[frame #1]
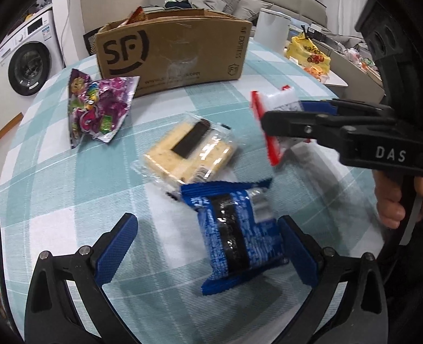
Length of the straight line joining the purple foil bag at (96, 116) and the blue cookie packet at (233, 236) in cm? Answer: 18.3 cm
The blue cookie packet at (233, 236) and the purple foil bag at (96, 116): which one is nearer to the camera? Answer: The blue cookie packet
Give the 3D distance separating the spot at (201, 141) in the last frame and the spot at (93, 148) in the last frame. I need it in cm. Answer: 13.1 cm
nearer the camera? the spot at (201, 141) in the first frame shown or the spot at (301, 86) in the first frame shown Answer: The spot at (201, 141) in the first frame shown
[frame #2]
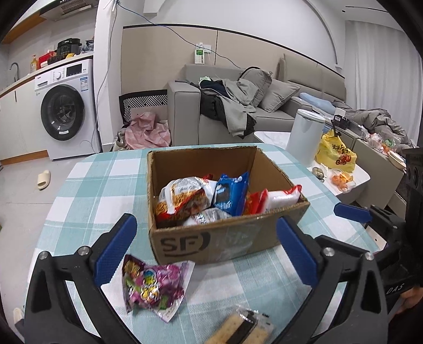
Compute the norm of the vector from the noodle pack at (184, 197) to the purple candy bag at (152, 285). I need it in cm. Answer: 11.1 cm
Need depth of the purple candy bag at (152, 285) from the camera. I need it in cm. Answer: 14.7 cm
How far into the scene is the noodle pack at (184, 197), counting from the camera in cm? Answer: 19.2 cm
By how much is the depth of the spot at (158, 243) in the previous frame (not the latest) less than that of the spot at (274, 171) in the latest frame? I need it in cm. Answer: 14.3 cm
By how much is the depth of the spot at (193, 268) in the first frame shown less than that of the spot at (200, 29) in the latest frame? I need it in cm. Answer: 125.2 cm
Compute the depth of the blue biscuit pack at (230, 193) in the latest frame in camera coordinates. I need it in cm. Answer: 21.5 cm
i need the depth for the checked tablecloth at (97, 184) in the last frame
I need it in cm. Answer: 33.1 cm
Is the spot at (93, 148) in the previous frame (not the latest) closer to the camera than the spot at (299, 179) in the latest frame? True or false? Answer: True
